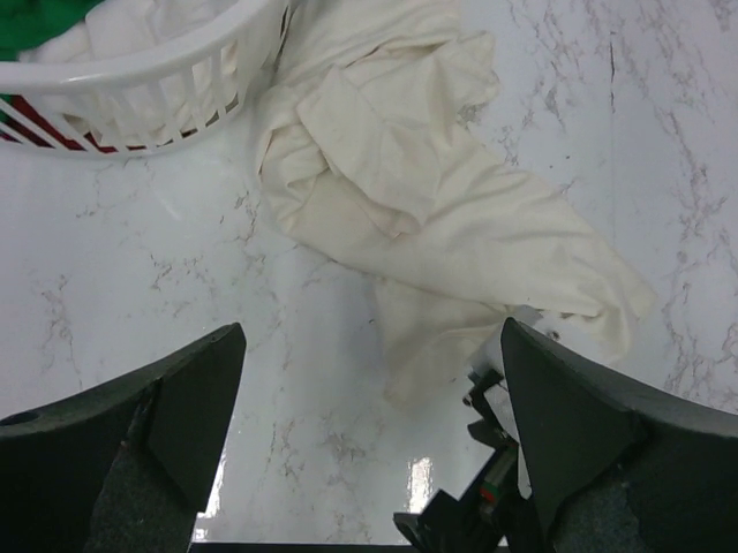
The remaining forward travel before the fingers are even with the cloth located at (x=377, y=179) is 238 millimeters.
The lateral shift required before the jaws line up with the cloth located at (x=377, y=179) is 4 millimeters to the right.
